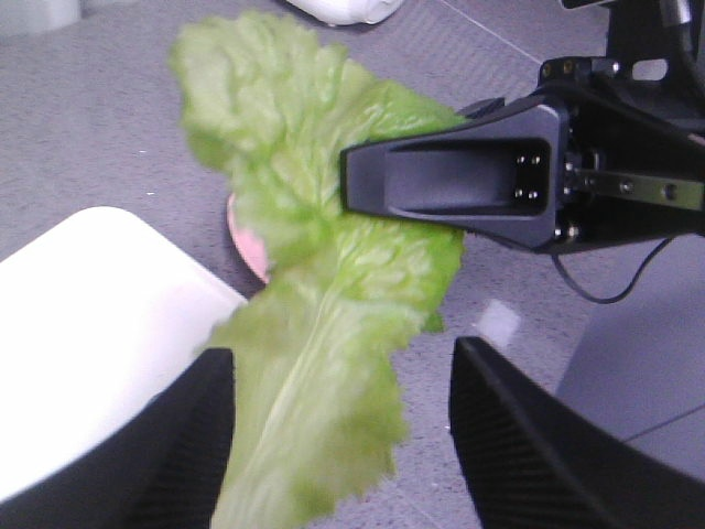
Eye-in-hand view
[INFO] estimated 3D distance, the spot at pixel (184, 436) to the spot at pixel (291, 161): 0.14 meters
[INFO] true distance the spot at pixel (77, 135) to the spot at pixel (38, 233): 0.13 meters
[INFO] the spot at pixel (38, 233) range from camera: 0.47 meters
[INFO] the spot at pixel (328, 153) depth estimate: 0.21 meters
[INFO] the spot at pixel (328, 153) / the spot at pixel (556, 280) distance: 0.47 meters
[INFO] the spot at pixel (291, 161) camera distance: 0.21 meters
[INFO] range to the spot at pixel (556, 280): 0.60 meters
